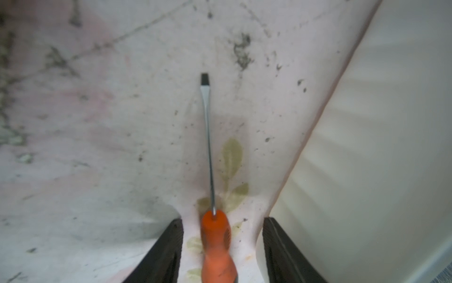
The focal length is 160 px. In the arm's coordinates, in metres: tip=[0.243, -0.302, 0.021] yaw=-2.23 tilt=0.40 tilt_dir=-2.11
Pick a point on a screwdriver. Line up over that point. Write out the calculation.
Screwdriver: at (219, 271)
Where the gripper would land: (223, 227)
Offset right in the image ≈ -0.006 m
Offset up in the image ≈ -0.026 m
Image right, in the arm's axes = (cos(yaw), sin(yaw)) = (cos(-2.23), sin(-2.23)) = (-0.612, -0.790)
Image up, in the arm's axes = (-sin(yaw), cos(yaw)) = (0.790, -0.612)
Move = offset right × image right + offset up × image up = -0.006 × (-0.612, -0.790) + (-0.026) × (0.790, -0.612) = (-0.017, 0.021) m
Target = tip + move = (0.243, -0.302) + (-0.017, 0.021) = (0.226, -0.281) m
Length of the move = √((-0.017)² + 0.021²) = 0.027 m
Lined up already (within 0.02 m)? 0.027 ≥ 0.02, so no
